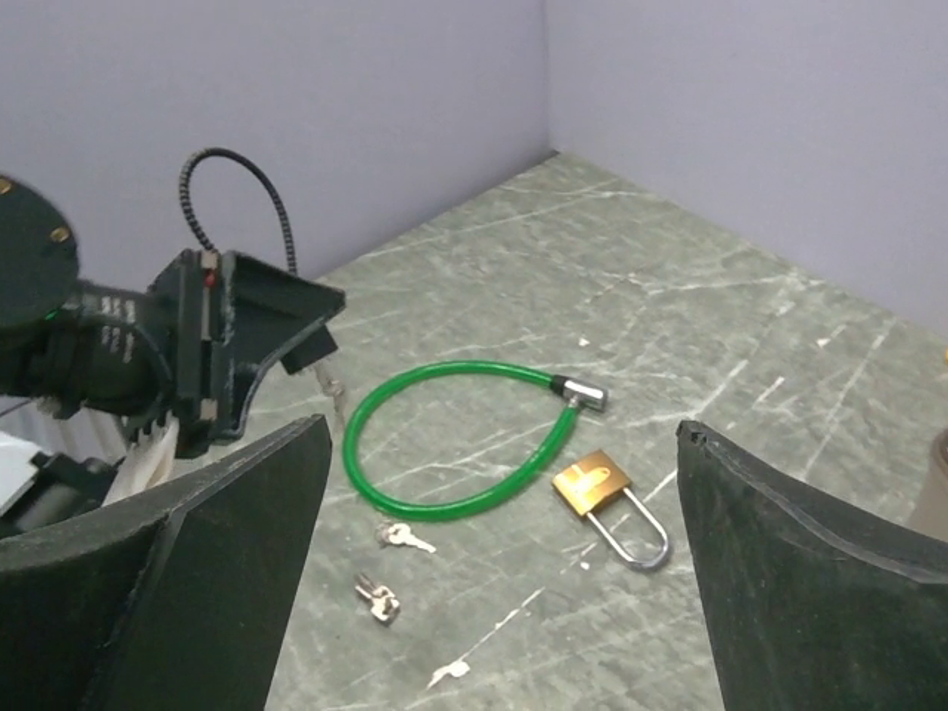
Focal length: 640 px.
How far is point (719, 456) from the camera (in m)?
0.116
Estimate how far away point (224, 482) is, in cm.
10.1
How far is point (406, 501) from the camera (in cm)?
58.8
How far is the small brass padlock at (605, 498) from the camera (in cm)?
54.4
